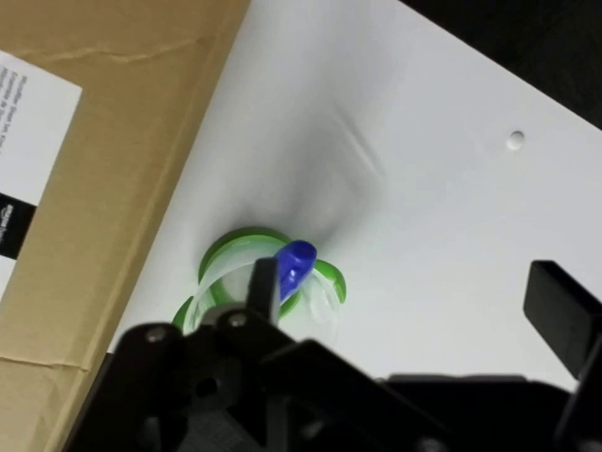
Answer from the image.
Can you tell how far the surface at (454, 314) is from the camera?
~37.8 centimetres.
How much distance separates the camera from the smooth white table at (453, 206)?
~34.4 centimetres.
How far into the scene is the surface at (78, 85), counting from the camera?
~19.4 centimetres.
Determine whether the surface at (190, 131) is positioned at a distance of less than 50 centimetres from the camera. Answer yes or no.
Yes.
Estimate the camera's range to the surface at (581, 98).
~102.7 centimetres.
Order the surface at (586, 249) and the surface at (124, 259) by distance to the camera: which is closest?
The surface at (124, 259).
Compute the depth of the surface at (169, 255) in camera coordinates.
~31.5 centimetres.
